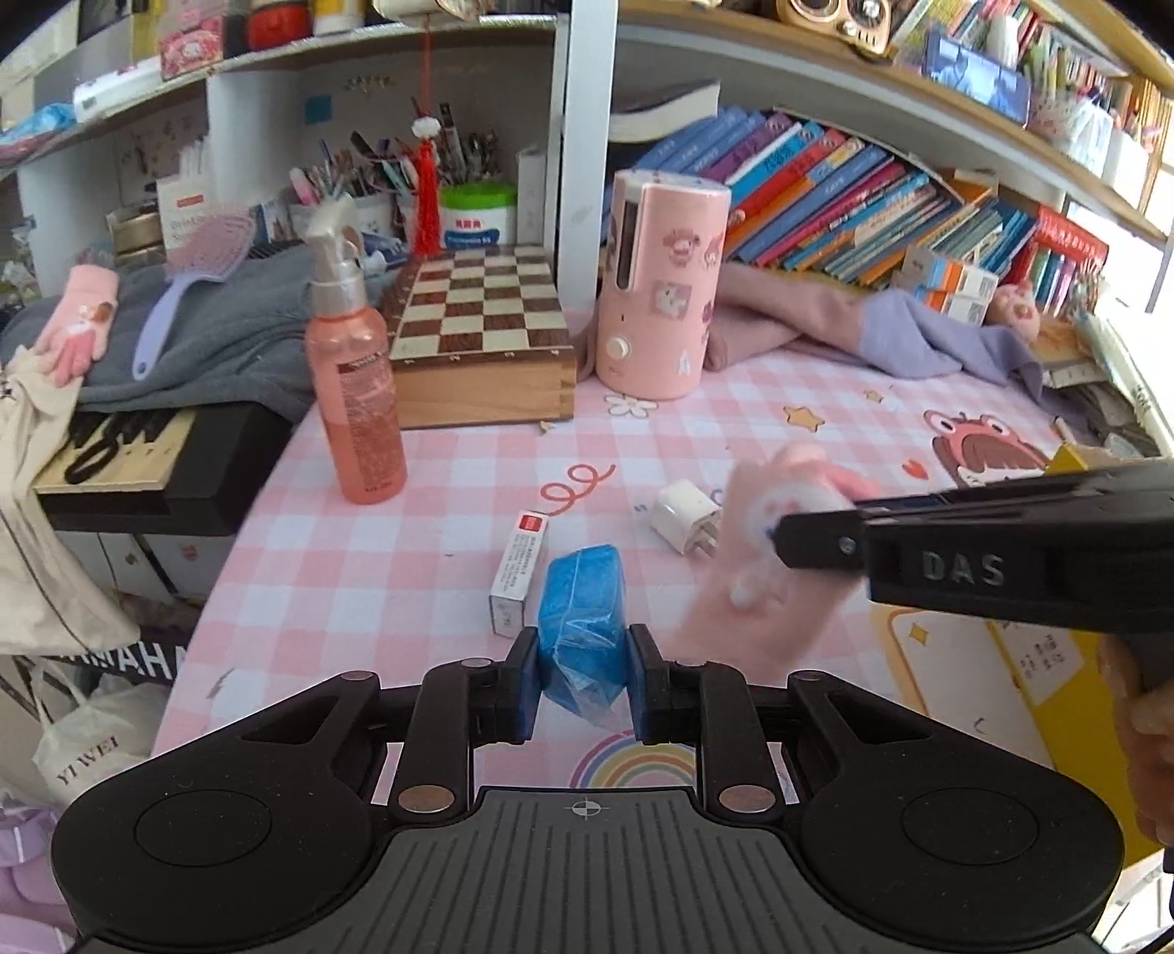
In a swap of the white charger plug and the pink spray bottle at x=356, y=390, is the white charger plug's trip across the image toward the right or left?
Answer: left
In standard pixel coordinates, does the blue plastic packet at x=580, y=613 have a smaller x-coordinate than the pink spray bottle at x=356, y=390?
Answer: no
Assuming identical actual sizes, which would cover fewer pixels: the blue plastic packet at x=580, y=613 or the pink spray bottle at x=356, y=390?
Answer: the pink spray bottle
